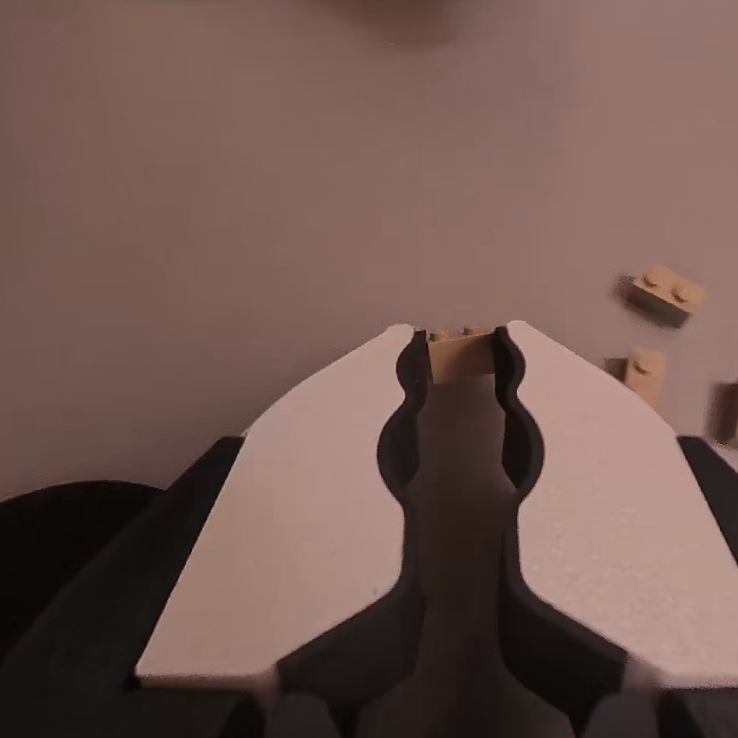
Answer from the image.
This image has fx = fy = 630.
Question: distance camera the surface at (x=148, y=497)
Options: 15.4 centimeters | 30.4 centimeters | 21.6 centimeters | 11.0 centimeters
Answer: 15.4 centimeters

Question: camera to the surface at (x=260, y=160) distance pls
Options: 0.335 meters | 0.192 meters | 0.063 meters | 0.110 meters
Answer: 0.192 meters

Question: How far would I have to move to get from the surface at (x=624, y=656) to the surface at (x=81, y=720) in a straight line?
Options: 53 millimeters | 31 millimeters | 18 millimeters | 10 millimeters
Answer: 53 millimeters

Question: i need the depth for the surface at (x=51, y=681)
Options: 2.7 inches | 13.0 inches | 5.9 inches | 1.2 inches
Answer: 2.7 inches

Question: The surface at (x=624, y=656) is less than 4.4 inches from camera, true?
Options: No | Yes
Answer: Yes

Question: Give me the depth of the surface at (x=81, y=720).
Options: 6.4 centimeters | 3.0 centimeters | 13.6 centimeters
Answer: 6.4 centimeters

